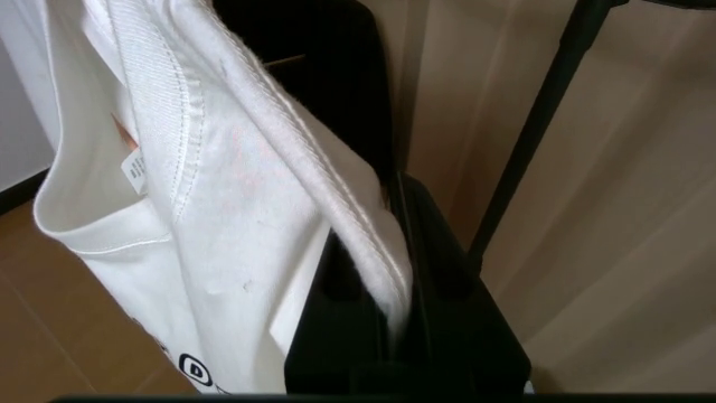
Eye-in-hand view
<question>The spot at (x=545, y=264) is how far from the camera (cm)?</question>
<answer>76.5 cm</answer>
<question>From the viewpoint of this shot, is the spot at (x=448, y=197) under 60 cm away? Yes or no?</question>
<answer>no</answer>
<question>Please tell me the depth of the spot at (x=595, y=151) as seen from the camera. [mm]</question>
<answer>547 mm</answer>
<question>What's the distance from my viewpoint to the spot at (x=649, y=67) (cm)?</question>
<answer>43.9 cm</answer>
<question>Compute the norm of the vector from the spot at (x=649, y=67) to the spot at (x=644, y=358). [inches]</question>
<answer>24.6 in</answer>
